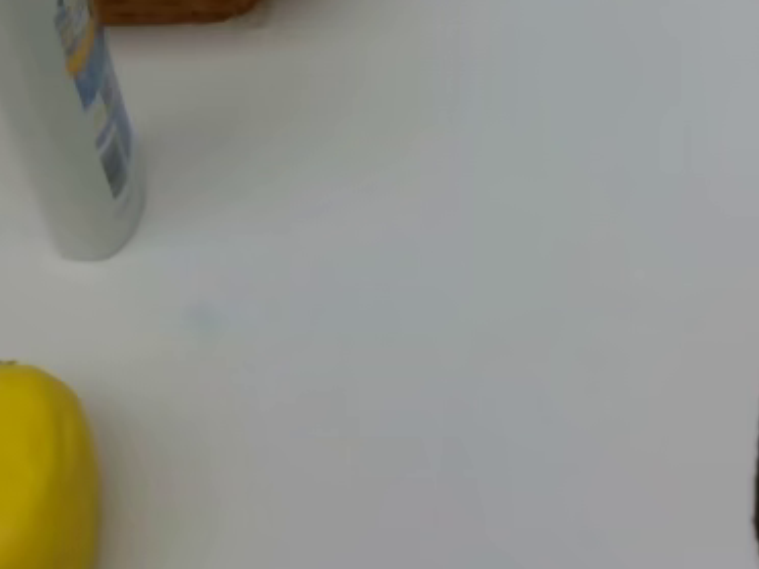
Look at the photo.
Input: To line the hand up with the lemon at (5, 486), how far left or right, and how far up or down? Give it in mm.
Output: Left: 84 millimetres, then down: 161 millimetres
